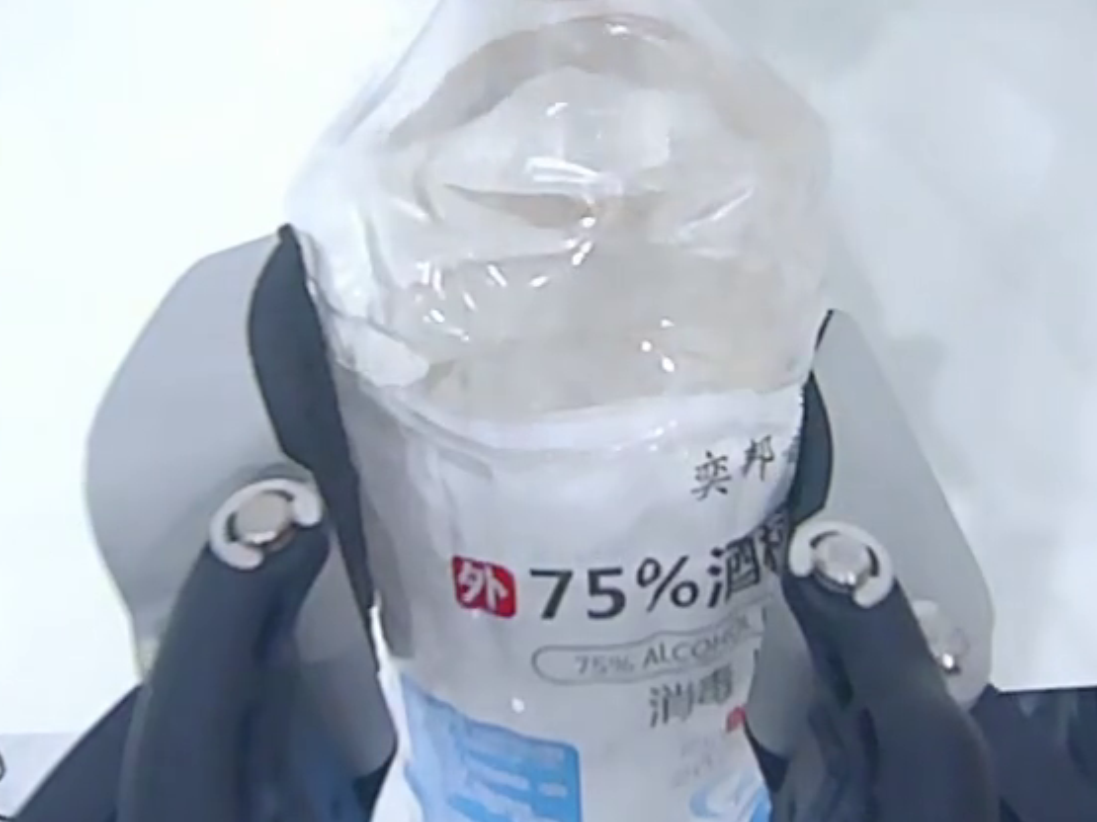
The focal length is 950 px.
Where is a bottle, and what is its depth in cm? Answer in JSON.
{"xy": [564, 226], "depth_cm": 9.2}
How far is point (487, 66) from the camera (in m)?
0.095
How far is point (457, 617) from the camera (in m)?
0.109
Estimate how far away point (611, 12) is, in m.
0.096
